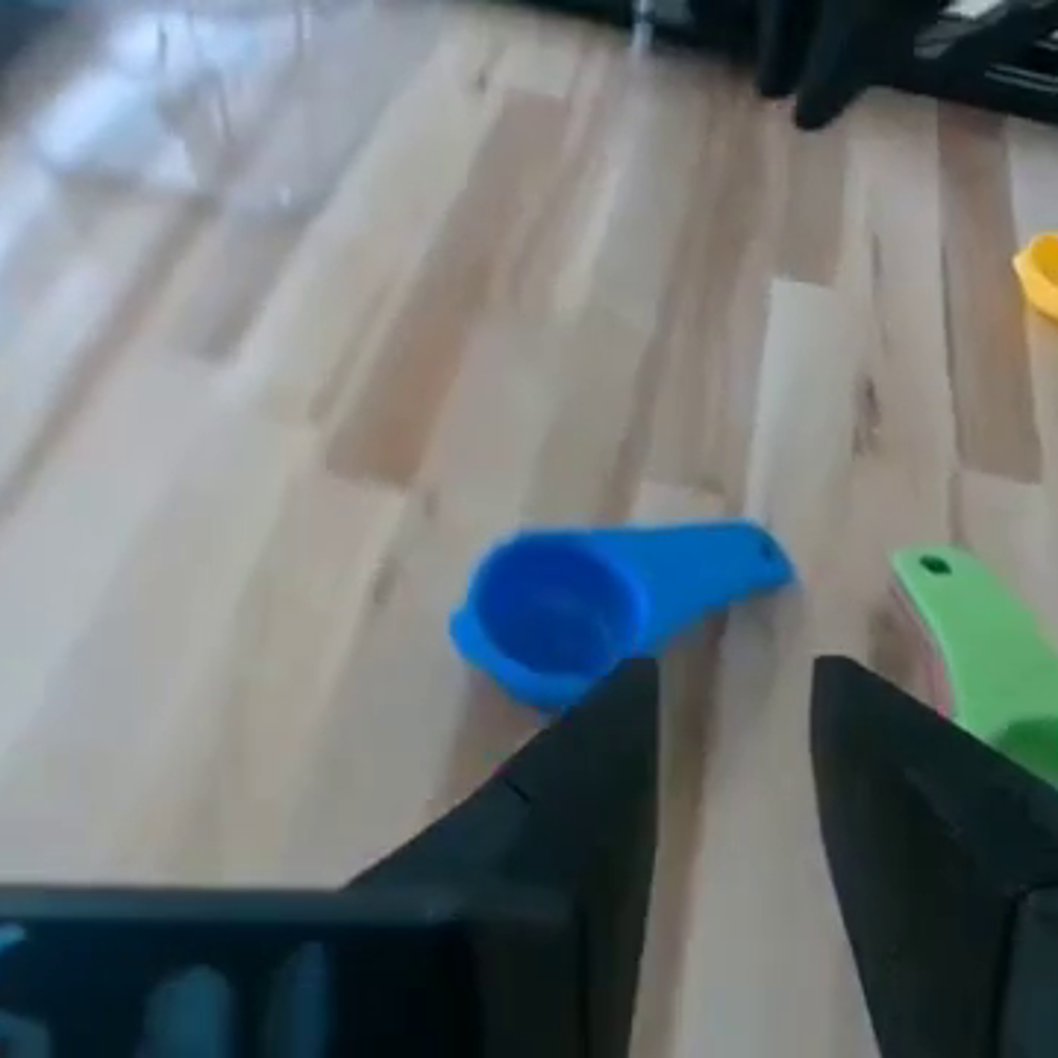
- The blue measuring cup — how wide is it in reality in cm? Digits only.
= 5.3
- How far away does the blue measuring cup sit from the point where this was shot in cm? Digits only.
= 34.2
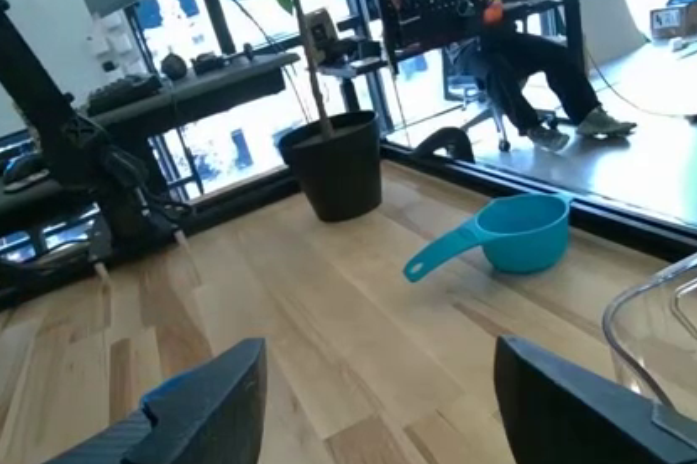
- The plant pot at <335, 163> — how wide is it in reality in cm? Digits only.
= 9.9
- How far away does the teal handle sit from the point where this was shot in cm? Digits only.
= 41.8
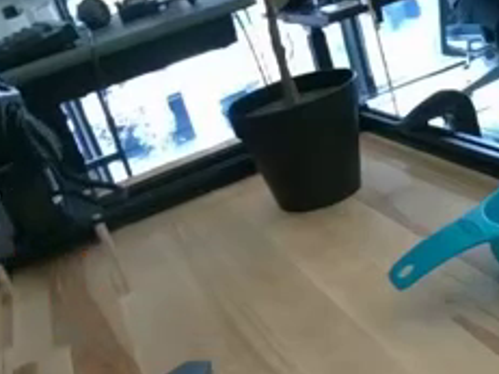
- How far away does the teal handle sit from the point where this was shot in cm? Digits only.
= 41.8
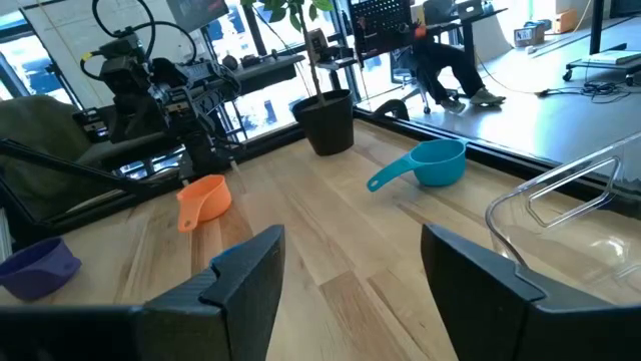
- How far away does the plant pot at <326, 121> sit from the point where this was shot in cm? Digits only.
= 59.4
